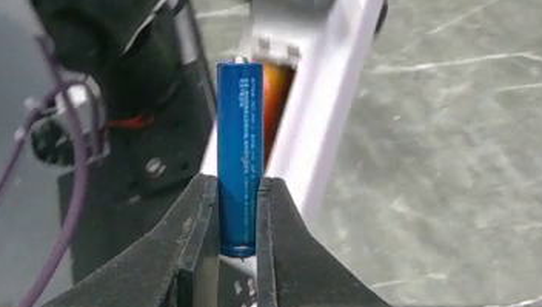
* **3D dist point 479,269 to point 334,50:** 8.8 in
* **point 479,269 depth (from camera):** 15.5 in
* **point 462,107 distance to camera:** 18.0 in
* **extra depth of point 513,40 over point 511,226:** 2.9 in
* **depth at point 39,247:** 18.9 in
